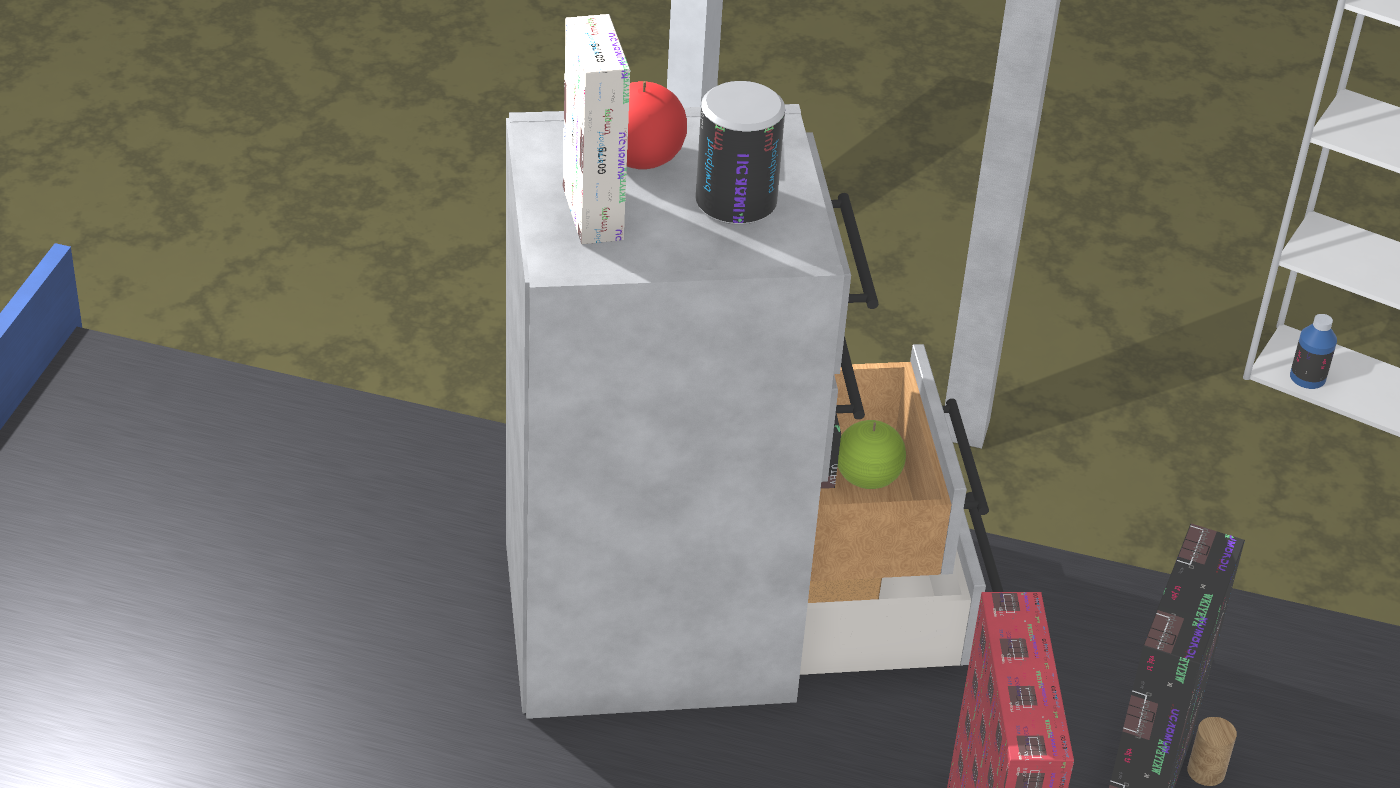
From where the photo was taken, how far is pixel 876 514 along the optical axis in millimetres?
2471

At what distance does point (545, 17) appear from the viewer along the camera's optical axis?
5085mm

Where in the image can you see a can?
(739, 152)

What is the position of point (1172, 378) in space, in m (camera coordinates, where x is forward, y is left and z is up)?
(4.341, -0.806, 0.026)

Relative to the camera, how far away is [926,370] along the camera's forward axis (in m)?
2.59

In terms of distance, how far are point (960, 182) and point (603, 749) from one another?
2.39 m

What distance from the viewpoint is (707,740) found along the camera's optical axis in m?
2.56

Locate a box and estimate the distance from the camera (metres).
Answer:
[1177,661], 2.292 metres

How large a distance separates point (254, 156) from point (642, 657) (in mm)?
2393

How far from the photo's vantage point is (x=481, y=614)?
8.767ft

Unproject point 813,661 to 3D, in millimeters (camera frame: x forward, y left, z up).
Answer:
(2600, -116, -273)

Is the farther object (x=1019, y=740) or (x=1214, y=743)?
(x=1214, y=743)

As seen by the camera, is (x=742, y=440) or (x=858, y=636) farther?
(x=858, y=636)

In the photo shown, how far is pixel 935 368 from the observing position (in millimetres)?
4330

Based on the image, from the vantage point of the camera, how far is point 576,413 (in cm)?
230.3

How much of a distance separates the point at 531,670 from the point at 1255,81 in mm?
2958

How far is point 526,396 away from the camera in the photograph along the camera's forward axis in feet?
7.52

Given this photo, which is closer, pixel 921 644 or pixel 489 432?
pixel 921 644

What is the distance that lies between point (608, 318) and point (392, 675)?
562mm
